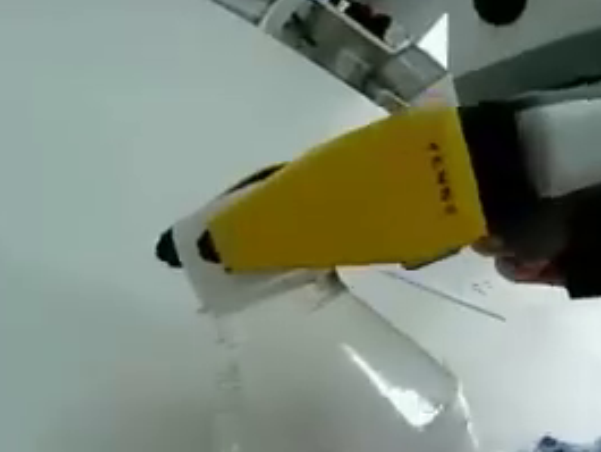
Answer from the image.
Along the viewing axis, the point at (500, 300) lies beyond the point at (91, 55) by 161mm.
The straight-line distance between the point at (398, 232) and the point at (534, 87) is 113mm.
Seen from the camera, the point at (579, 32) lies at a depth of 125mm.
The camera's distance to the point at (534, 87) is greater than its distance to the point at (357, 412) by 79mm.
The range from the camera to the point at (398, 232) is 77mm.
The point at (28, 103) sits 245mm from the camera.
